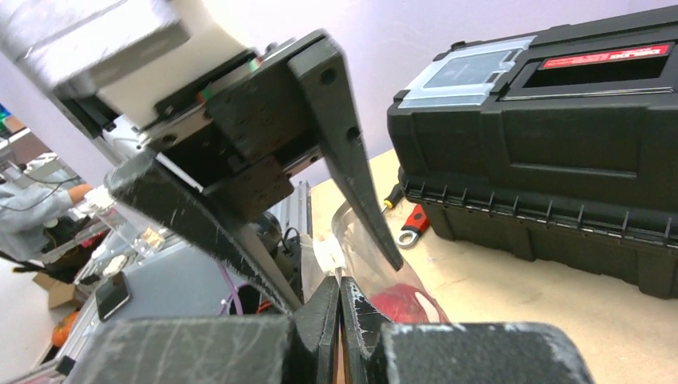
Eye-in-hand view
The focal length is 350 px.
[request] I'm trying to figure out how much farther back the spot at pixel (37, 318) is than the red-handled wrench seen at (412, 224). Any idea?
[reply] 188 cm.
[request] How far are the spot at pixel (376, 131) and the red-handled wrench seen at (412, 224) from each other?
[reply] 30 cm.
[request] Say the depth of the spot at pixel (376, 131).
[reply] 76 cm.
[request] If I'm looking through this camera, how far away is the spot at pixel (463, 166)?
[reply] 37 cm.
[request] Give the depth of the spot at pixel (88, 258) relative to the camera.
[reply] 156 cm.
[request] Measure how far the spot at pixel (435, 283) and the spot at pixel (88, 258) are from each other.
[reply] 171 cm.
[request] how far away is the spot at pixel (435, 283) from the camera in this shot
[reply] 45 cm.
